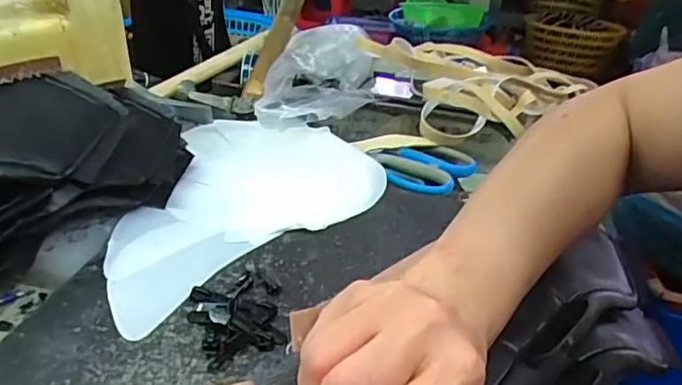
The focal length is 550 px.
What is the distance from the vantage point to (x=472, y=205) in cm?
33.5

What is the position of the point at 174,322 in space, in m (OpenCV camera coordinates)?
(-0.100, 0.078, 0.329)

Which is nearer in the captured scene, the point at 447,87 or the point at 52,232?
the point at 52,232

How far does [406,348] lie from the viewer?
194 millimetres

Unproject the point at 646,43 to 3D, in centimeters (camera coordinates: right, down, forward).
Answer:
(134.3, -65.3, 240.3)

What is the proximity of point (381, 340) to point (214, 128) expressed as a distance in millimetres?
402

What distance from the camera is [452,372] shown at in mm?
194

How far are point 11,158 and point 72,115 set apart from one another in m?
0.06

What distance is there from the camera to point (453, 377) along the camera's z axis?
0.19 m

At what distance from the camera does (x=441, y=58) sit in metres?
0.66

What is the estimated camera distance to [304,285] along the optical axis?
1.212 ft

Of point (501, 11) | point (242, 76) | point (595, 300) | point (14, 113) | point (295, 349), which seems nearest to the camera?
point (295, 349)

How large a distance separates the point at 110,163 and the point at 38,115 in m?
0.06

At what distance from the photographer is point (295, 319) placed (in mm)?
228

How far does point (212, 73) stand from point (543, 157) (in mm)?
401

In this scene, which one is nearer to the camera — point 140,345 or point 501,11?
point 140,345

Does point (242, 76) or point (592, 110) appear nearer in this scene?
point (592, 110)

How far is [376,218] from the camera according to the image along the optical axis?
44.7 cm

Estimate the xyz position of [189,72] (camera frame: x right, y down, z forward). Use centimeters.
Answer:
(-16.7, -13.2, 59.9)

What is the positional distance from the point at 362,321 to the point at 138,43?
69.3 cm

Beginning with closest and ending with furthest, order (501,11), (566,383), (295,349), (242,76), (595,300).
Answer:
(295,349) < (566,383) < (595,300) < (242,76) < (501,11)

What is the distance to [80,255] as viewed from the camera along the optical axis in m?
0.39

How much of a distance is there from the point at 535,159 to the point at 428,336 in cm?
18.6
